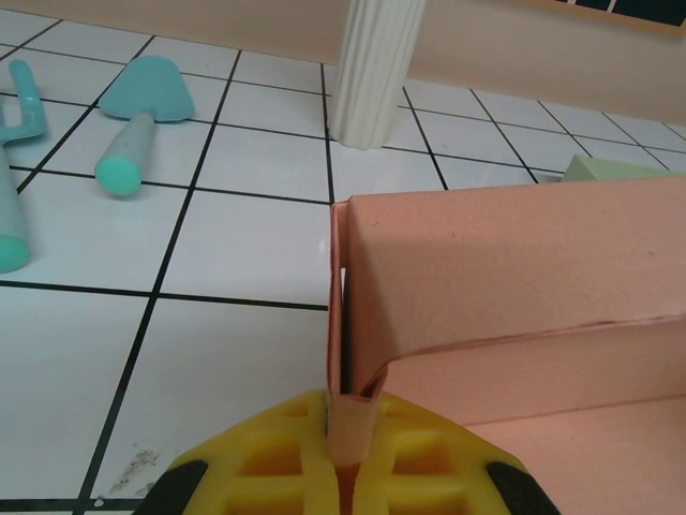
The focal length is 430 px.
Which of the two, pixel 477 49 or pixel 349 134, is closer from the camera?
pixel 349 134

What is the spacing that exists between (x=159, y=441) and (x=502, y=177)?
34.8cm

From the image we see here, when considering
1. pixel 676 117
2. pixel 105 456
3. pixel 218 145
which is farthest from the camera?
pixel 676 117

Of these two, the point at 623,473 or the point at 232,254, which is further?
the point at 232,254

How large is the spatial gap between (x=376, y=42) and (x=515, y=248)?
299 mm

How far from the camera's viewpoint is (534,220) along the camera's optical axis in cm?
7.2

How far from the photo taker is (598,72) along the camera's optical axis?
0.59 m

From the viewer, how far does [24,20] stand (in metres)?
0.46

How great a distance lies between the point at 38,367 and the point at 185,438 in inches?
2.90

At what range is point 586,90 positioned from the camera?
1.989ft

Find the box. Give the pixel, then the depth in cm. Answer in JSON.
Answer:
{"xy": [515, 268], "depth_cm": 6.3}

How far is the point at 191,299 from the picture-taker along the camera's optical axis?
22.4 cm

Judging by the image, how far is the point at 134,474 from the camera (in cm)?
15.9

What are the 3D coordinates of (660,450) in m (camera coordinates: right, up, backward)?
(0.109, -0.065, -0.143)

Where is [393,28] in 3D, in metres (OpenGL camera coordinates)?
(0.039, 0.171, -0.311)

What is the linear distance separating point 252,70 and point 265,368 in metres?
0.38

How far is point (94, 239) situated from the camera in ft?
0.80

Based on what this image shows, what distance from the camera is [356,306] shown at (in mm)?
70
